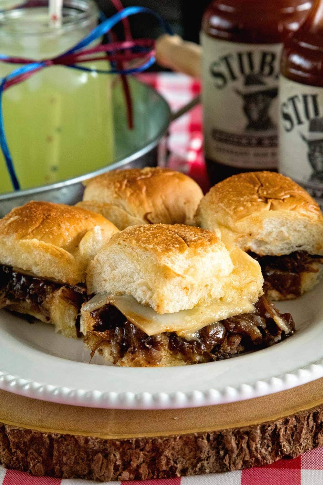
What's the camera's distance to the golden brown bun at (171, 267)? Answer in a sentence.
From the viewpoint of this photo, the golden brown bun at (171, 267) is 0.383 m away.
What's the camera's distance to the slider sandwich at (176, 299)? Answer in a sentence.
From the viewpoint of this photo, the slider sandwich at (176, 299) is 0.383 m away.
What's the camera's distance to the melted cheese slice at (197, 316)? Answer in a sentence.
From the viewpoint of this photo, the melted cheese slice at (197, 316) is 0.387 m away.
